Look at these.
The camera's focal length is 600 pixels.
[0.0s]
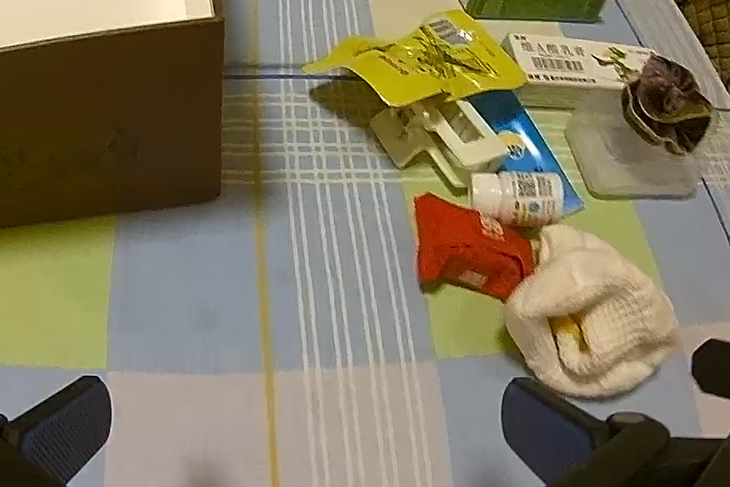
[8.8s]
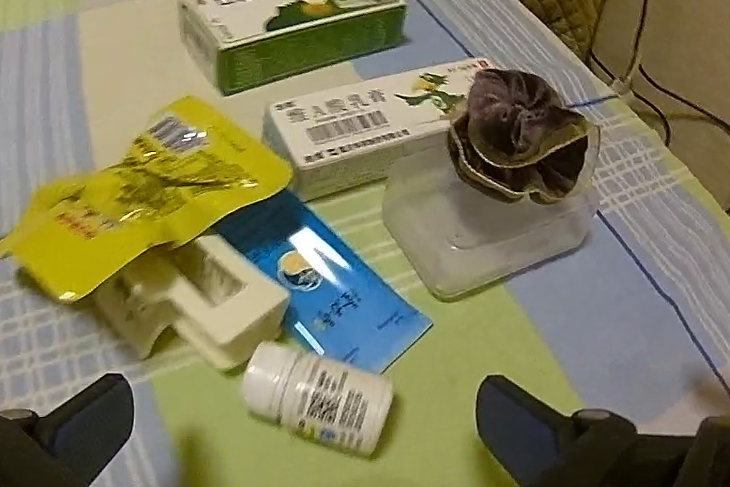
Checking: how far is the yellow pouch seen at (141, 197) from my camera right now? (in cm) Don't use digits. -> Twenty-one centimetres
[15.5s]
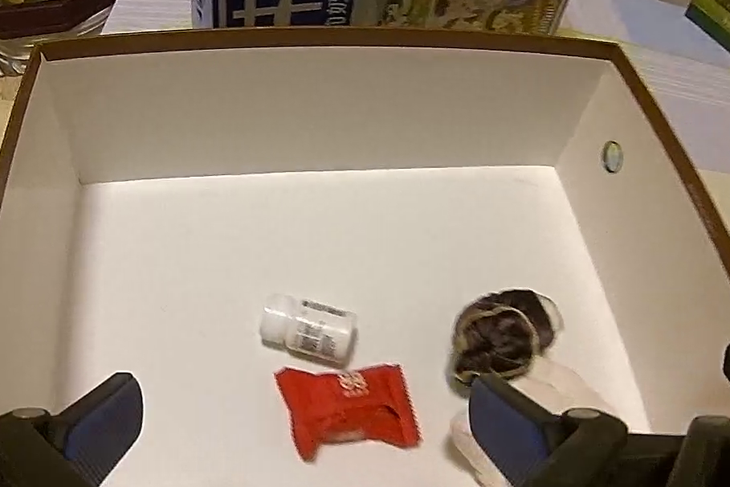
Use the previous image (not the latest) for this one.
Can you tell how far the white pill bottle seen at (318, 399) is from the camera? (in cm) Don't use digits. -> Eighteen centimetres
